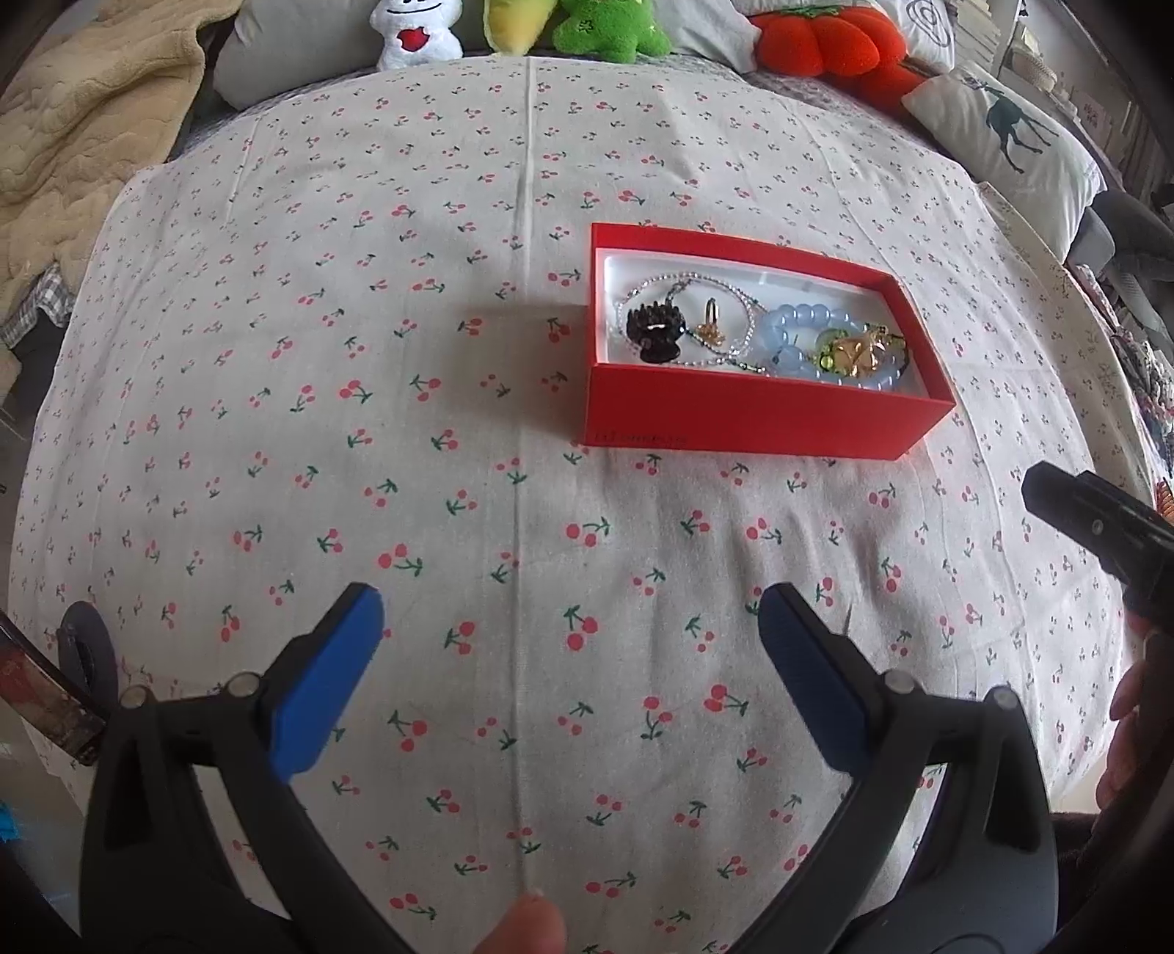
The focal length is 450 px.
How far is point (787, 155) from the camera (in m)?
0.33
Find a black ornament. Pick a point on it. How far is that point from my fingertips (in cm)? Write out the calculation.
Where the fingertips would meet: at (566, 580), depth ≈ 13.1 cm
Black ornament: at (656, 330), depth ≈ 17.2 cm
Forward = object depth − fingertip depth = 17.2 − 13.1 = 4.1 cm
Right of the fingertips ≈ 3.5 cm
Down from the fingertips ≈ -8.7 cm
Straight-line distance = √(forward² + right² + down²) = √(4.1² + 3.5² + (-8.7)²) = 10.2 cm
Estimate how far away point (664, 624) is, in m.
0.17
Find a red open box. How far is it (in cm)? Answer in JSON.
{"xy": [742, 418], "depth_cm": 17.8}
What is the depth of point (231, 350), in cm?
21.2
